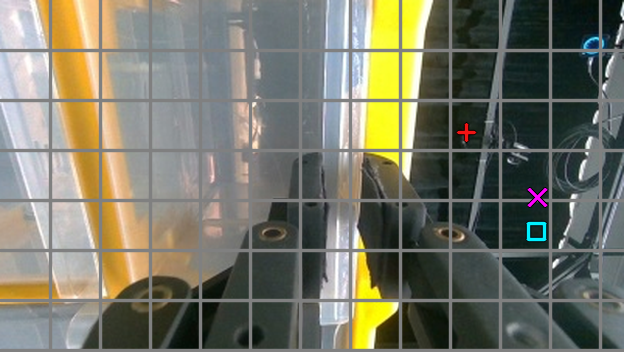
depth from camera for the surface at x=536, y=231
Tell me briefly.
7.4 feet.
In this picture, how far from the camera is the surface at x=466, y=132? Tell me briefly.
About 6.7 feet from the camera.
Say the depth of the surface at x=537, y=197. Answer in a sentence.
The depth is 7.2 feet.
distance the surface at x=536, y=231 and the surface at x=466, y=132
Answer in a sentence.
My estimate is 2.9 feet.
